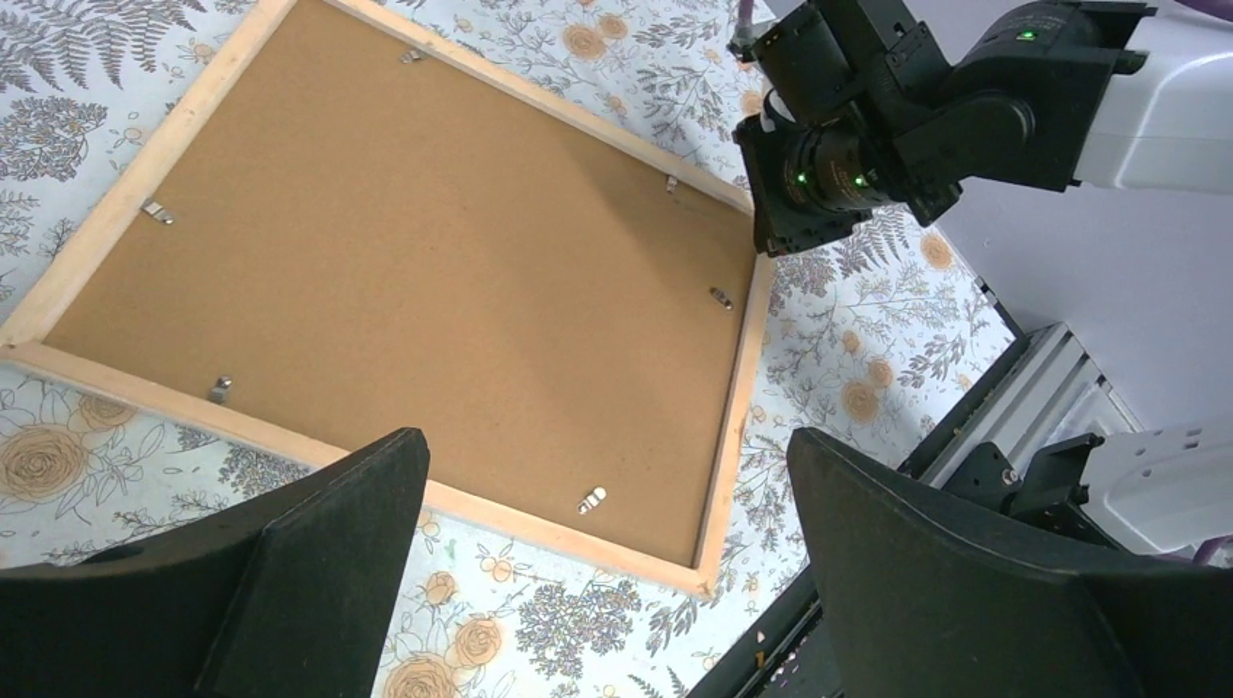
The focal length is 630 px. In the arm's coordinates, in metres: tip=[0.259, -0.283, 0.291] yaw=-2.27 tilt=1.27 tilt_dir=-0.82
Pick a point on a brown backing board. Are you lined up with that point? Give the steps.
Brown backing board: pixel (434, 269)
Where the gripper would land if it went straight down: (451, 537)
Error right in the picture ≈ -0.029 m
Error up in the picture ≈ 0.179 m
Picture right, in the arm's axes = (cos(yaw), sin(yaw)) = (cos(-2.27), sin(-2.27)) = (-0.644, -0.765)
Picture up, in the arm's axes = (-sin(yaw), cos(yaw)) = (0.765, -0.644)
Move = error right × picture right + error up × picture up = -0.029 × (-0.644, -0.765) + 0.179 × (0.765, -0.644) = (0.156, -0.093) m
New position = tip + move = (0.259, -0.283) + (0.156, -0.093) = (0.415, -0.376) m
Distance to move = √(0.156² + (-0.093)²) = 0.182 m
Lined up (within 0.02 m)? 0.182 ≥ 0.02, so no
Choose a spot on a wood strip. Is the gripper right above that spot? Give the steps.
Wood strip: pixel (32, 320)
Where the gripper would land if it went straight down: (451, 537)
Error right in the picture ≈ -0.239 m
Error up in the picture ≈ 0.107 m
Picture right, in the arm's axes = (cos(yaw), sin(yaw)) = (cos(-2.27), sin(-2.27)) = (-0.644, -0.765)
Picture up, in the arm's axes = (-sin(yaw), cos(yaw)) = (0.765, -0.644)
Move = error right × picture right + error up × picture up = -0.239 × (-0.644, -0.765) + 0.107 × (0.765, -0.644) = (0.236, 0.114) m
New position = tip + move = (0.259, -0.283) + (0.236, 0.114) = (0.495, -0.169) m
Distance to move = √(0.236² + 0.114²) = 0.262 m
Lined up (within 0.02 m)? 0.262 ≥ 0.02, so no
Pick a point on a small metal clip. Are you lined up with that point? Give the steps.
Small metal clip: pixel (151, 207)
Where the gripper would land if it went straight down: (451, 537)
Error right in the picture ≈ -0.201 m
Error up in the picture ≈ 0.190 m
Picture right, in the arm's axes = (cos(yaw), sin(yaw)) = (cos(-2.27), sin(-2.27)) = (-0.644, -0.765)
Picture up, in the arm's axes = (-sin(yaw), cos(yaw)) = (0.765, -0.644)
Move = error right × picture right + error up × picture up = -0.201 × (-0.644, -0.765) + 0.190 × (0.765, -0.644) = (0.275, 0.031) m
New position = tip + move = (0.259, -0.283) + (0.275, 0.031) = (0.534, -0.252) m
Distance to move = √(0.275² + 0.031²) = 0.277 m
Lined up (within 0.02 m)? 0.277 ≥ 0.02, so no
